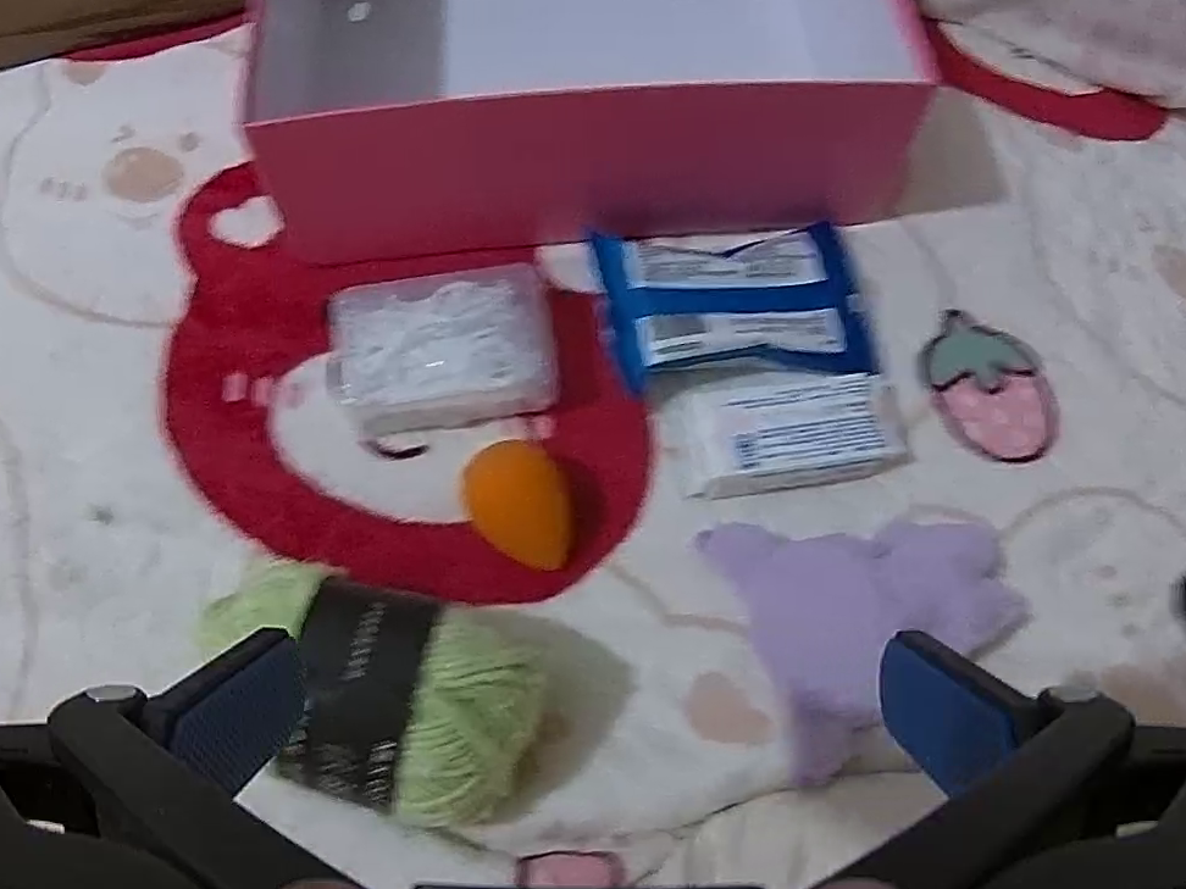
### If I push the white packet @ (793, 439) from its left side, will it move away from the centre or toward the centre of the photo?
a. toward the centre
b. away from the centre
b.

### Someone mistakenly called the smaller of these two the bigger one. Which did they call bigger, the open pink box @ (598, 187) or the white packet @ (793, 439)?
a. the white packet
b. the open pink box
a.

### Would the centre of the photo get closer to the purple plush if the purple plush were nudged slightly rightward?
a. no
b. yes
a.

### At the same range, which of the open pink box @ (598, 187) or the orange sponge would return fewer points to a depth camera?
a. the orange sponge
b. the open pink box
a.

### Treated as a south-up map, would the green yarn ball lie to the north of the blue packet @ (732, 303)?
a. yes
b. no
a.

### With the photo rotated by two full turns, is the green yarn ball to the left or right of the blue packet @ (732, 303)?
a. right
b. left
b.

